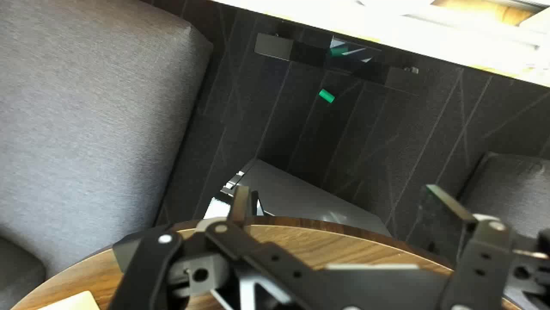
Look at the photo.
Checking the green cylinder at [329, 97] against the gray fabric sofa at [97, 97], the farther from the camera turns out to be the green cylinder.
